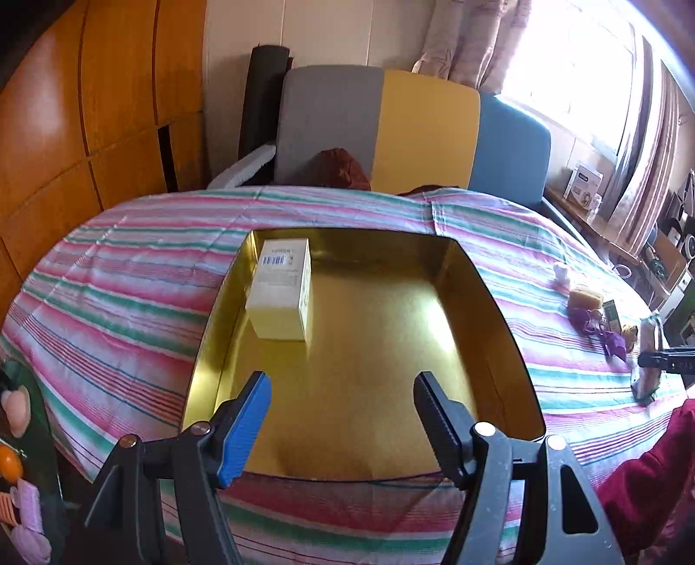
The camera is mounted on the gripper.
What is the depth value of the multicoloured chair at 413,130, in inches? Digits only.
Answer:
30.5
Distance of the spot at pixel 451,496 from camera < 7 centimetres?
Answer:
No
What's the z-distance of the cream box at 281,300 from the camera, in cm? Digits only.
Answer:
22.8
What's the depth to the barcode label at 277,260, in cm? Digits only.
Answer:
25.6
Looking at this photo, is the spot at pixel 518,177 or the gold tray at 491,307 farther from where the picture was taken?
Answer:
spot at pixel 518,177
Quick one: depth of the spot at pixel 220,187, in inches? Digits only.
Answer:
22.6
